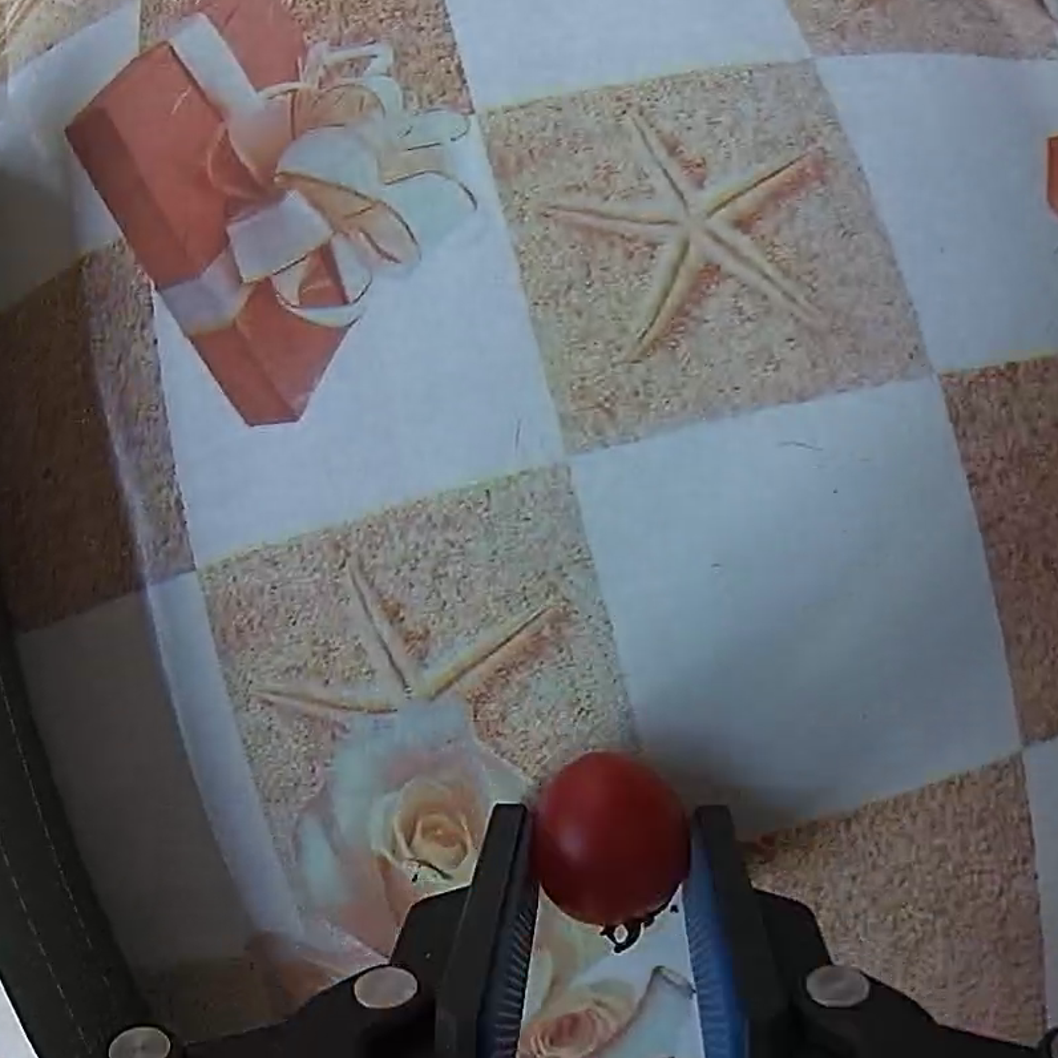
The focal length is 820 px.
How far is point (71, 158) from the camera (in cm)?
11.3
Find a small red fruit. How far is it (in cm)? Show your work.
Position in the image: (608, 836)
Opposite edges: (545, 780), (670, 904)
Size in pixels = √((670 - 545)² + (904 - 780)²) = 176 px
True size ≈ 2.4 cm
Depth = focal length × true size / size in pixels = 820 × 2.4 / 176 = 11.2 cm
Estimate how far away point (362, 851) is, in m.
0.120
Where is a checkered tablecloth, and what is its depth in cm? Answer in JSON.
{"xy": [759, 548], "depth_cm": 12.1}
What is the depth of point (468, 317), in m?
0.118
